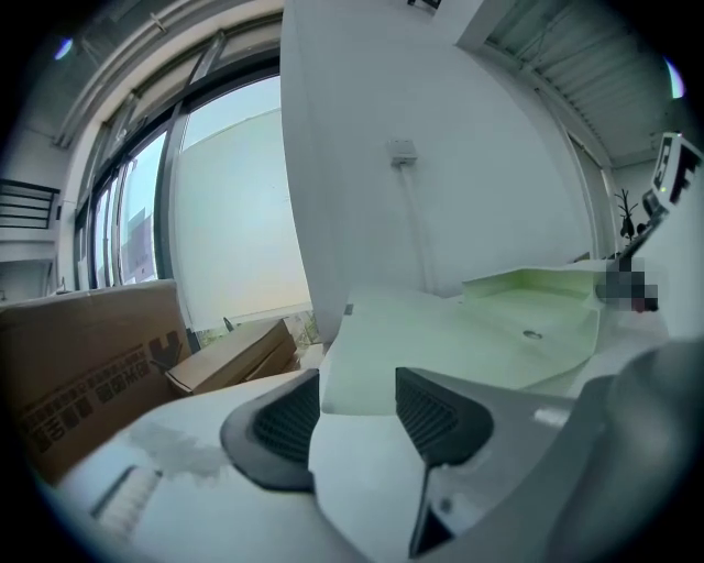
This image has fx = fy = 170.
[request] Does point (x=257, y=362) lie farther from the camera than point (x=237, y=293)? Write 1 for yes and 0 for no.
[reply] 0
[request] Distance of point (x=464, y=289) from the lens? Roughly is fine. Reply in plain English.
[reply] 0.38 meters from the camera.
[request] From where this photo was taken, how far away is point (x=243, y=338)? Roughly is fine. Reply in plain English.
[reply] 0.33 meters from the camera.
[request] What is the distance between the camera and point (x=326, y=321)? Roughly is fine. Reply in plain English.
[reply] Depth: 0.46 meters.
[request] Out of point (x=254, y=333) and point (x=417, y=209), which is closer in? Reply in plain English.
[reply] It's point (x=254, y=333).
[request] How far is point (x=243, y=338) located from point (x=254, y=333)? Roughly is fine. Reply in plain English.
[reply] That's roughly 0.03 meters.
